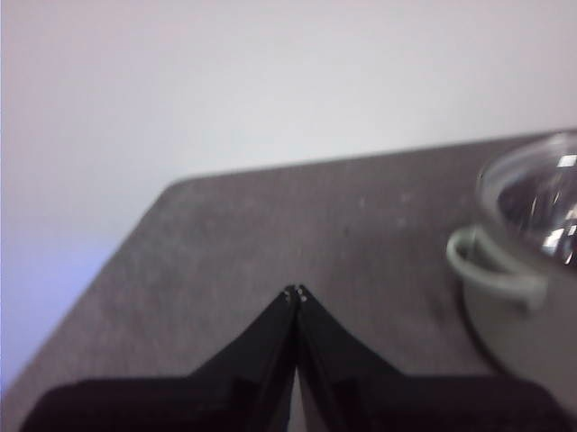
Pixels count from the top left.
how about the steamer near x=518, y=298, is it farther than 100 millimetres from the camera Yes
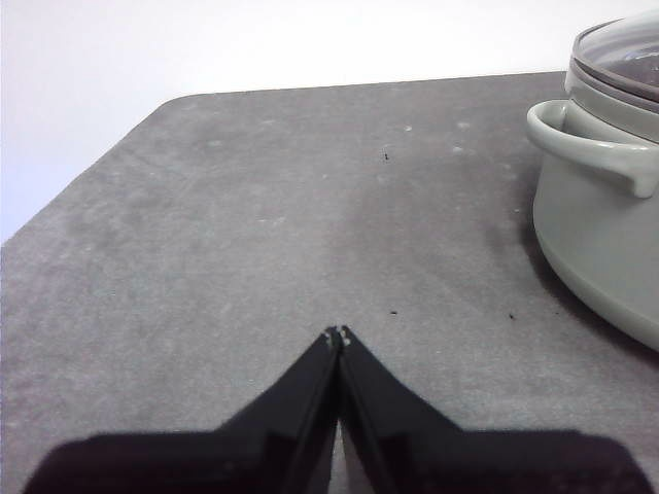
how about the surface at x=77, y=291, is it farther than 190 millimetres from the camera Yes
